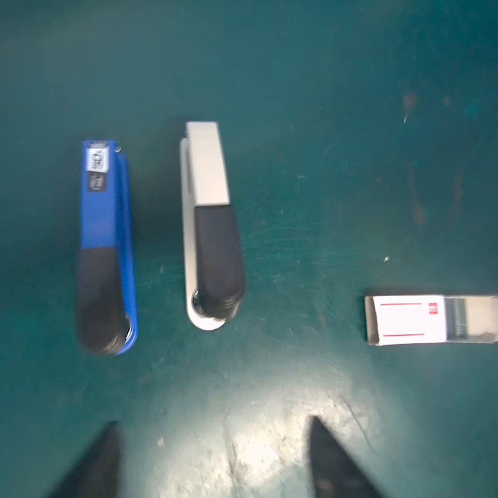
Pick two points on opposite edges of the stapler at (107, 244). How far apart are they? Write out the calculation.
True size ≈ 14.1 cm
Edges: (107, 140), (107, 354)
Size in the image = 354 - 140 = 214 px
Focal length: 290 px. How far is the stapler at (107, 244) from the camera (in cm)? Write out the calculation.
Depth = focal length × true size / size in the image = 290 × 14.1 / 214 = 19.1 cm
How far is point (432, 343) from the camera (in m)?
0.271
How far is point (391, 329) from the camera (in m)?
0.254
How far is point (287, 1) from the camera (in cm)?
28.4
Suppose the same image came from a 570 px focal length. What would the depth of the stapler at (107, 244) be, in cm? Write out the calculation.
Depth = focal length × true size / size in the image = 570 × 14.1 / 214 = 37.6 cm
